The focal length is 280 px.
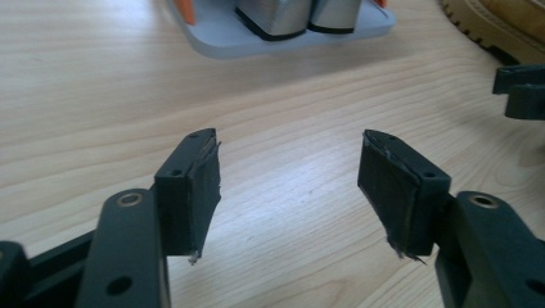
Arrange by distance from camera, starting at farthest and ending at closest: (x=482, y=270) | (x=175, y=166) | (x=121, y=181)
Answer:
(x=121, y=181)
(x=175, y=166)
(x=482, y=270)

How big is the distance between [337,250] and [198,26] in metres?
0.200

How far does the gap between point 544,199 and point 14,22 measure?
1.408ft

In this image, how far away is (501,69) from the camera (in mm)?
238

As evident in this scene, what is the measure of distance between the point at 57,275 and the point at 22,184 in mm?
111

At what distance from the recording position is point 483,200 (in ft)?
0.233

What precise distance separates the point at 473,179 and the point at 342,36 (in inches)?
6.96

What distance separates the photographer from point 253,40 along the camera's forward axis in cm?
23.4

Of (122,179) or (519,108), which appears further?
(519,108)

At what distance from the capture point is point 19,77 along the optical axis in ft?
0.570

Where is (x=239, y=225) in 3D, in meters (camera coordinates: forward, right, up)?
(0.157, -0.018, -0.040)

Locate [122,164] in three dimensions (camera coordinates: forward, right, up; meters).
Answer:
(0.160, -0.086, -0.006)

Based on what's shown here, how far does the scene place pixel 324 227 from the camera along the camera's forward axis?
0.553 ft

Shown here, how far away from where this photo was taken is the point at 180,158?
0.083 m

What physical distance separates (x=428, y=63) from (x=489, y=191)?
156 mm

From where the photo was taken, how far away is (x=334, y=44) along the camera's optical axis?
0.924ft

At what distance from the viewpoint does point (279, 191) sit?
17.5 centimetres

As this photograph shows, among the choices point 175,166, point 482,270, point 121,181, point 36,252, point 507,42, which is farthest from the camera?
point 507,42

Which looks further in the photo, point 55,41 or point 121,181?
point 55,41

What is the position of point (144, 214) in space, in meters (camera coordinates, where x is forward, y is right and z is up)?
(0.067, -0.031, -0.015)

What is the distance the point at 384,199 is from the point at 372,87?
0.188 m

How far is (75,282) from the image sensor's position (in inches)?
2.51

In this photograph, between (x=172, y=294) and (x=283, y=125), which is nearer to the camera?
(x=172, y=294)
